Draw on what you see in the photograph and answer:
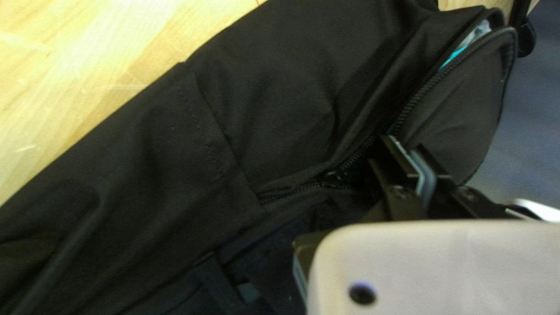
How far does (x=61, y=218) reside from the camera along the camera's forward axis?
16.8 centimetres

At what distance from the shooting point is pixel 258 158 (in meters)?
0.193

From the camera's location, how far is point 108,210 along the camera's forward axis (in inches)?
6.78

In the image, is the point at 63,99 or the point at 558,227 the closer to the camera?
the point at 558,227

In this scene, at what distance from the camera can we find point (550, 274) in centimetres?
6.8

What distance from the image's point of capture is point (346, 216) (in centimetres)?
17.1

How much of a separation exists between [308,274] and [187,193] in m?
0.118

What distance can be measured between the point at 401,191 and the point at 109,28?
0.160m

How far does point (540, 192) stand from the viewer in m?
0.642

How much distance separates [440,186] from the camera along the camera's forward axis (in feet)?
0.415

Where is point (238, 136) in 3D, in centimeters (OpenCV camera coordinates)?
(-2.2, -1.0, 19.2)

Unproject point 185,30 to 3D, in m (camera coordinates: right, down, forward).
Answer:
(-0.053, -0.073, 0.183)

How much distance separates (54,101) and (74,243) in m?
0.076

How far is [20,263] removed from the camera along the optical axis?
0.513ft

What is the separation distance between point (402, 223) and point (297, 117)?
11.0 centimetres

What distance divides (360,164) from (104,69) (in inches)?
5.81

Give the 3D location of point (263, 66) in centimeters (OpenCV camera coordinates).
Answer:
(-0.6, -5.3, 18.7)

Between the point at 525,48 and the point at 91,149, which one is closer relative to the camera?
the point at 91,149

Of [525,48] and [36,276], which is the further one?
[525,48]

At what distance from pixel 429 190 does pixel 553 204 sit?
0.716m

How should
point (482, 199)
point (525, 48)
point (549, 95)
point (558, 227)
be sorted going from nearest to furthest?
point (558, 227) → point (482, 199) → point (525, 48) → point (549, 95)

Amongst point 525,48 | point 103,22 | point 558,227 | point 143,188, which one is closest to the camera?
point 558,227

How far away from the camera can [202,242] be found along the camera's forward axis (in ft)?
0.640
